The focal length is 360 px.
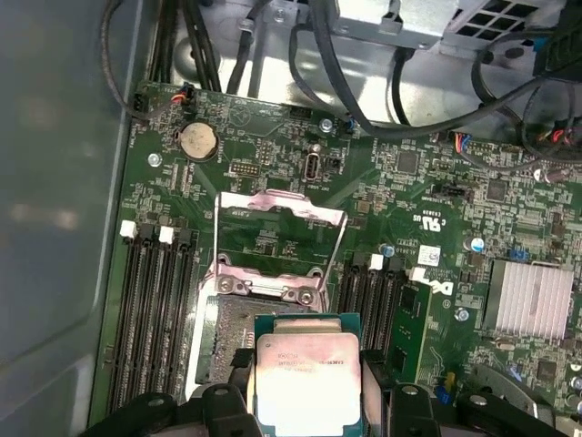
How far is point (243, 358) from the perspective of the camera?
0.465 ft

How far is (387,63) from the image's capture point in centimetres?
22.7

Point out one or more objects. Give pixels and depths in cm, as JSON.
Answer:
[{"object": "cpu cover", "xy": [283, 202], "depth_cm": 20.9}, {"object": "finned heat sink", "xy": [532, 300], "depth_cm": 21.2}]

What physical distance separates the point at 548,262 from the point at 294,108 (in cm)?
18.1

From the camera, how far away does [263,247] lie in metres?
0.212

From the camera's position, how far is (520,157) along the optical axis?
22.1cm

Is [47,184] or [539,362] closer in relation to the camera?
[47,184]

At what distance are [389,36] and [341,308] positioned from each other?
5.64 inches

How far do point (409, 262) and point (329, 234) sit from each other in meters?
0.052

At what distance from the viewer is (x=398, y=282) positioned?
21.1 cm

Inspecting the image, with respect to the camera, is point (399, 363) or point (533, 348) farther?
point (533, 348)

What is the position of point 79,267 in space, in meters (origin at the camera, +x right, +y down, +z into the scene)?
(-0.104, 0.022, 0.178)

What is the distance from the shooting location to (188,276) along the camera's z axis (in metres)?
0.207

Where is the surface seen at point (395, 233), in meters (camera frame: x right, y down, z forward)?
(0.064, 0.007, 0.217)

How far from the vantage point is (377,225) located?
0.708 feet

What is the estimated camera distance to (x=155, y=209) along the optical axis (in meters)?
0.208

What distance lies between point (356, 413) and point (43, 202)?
153mm
